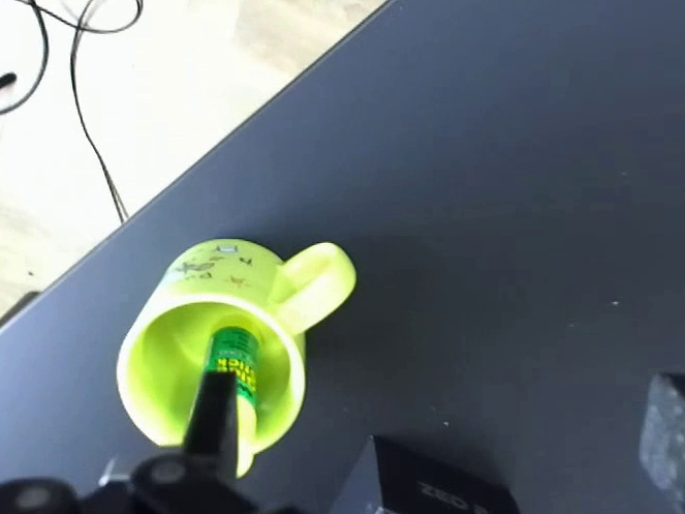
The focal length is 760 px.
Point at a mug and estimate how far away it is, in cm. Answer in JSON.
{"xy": [229, 291], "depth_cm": 34.1}
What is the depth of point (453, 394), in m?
0.455
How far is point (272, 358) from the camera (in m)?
0.418
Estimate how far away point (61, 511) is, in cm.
10.4
